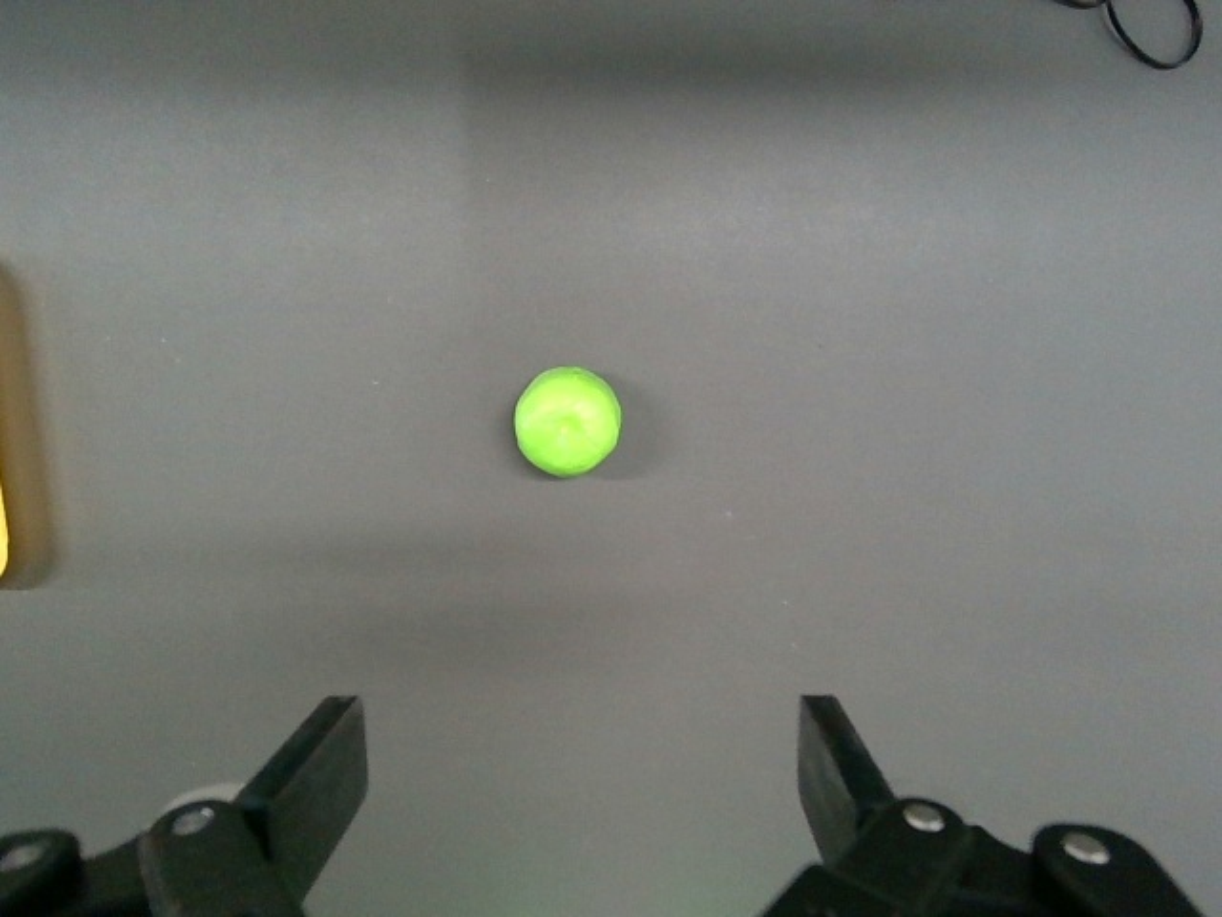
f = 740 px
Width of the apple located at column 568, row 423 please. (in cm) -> 7.5
